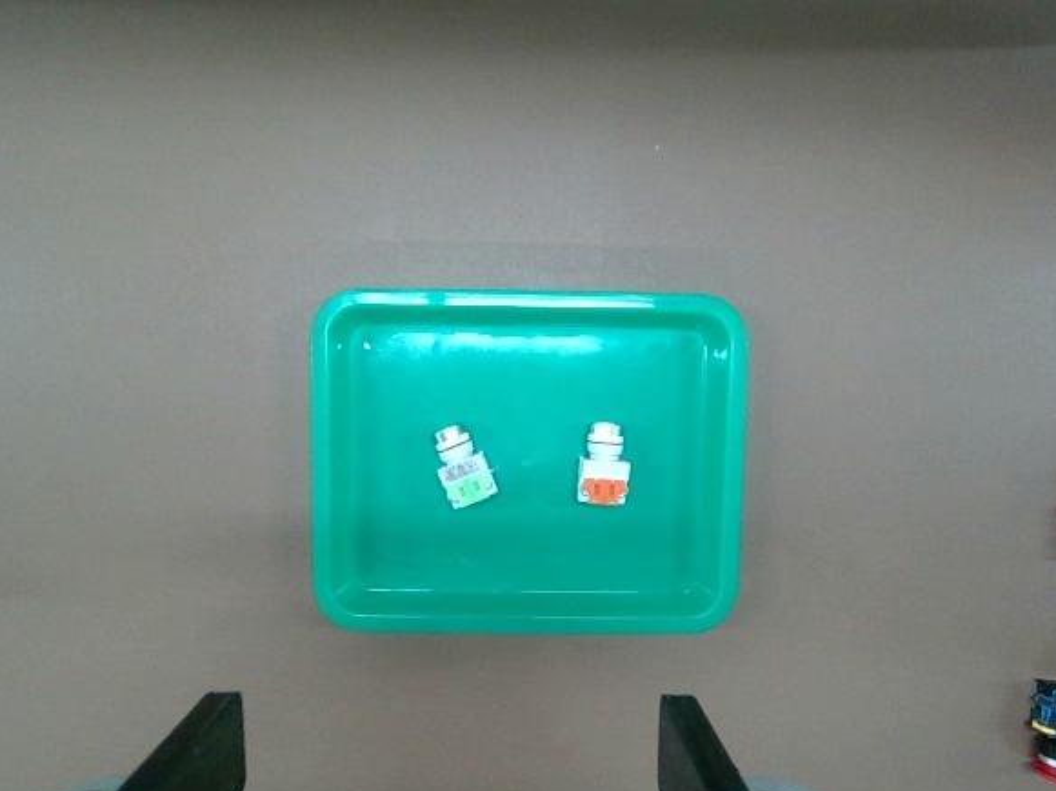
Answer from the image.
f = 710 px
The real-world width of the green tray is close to 0.328 m.
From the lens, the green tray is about 0.560 m away.
